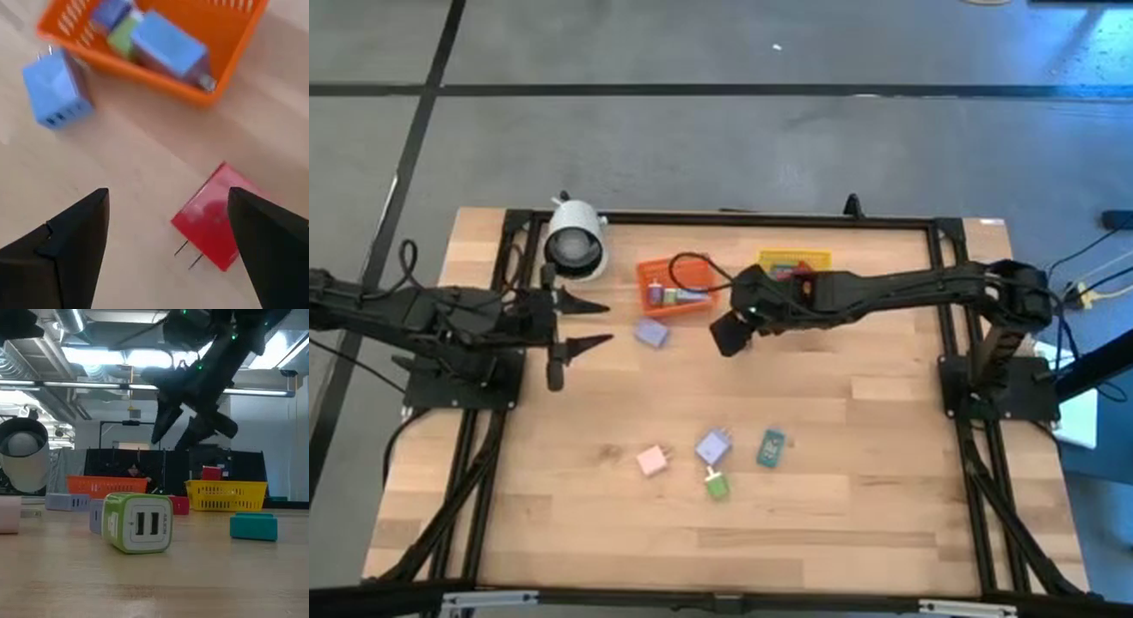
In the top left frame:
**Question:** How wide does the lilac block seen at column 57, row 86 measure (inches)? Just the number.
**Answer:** 1.8

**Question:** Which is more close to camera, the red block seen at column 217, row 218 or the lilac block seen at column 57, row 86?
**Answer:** red block

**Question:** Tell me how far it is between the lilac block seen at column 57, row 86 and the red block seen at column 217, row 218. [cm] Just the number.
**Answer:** 16.5

